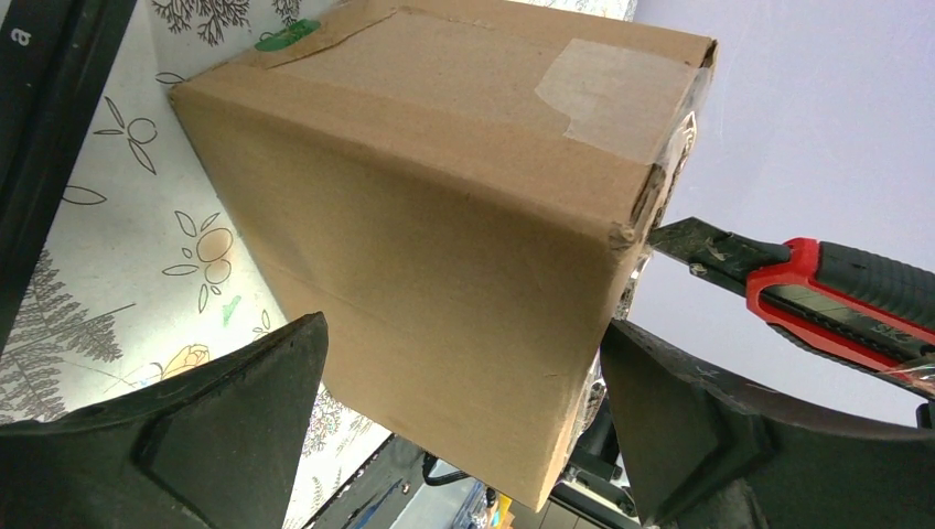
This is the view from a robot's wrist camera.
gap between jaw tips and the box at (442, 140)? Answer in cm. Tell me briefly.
About 6.8 cm.
